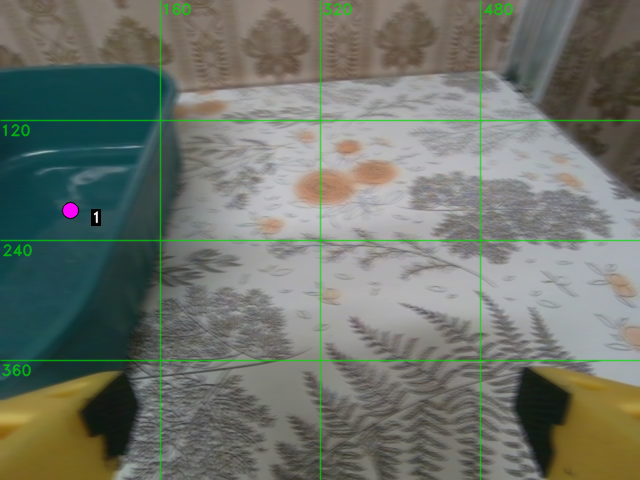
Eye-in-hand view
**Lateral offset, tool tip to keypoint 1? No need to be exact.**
Left 17 centimetres.

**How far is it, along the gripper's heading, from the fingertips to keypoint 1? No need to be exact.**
17 centimetres.

